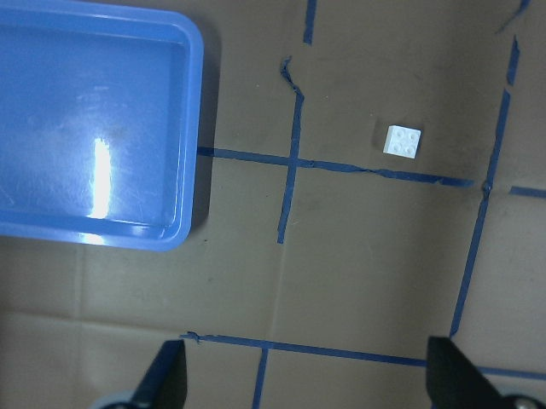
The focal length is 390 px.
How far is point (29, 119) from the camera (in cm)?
46.1
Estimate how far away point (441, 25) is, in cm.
44.2
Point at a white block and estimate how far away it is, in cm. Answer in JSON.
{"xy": [403, 140], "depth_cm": 44.5}
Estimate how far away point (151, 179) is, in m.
0.473
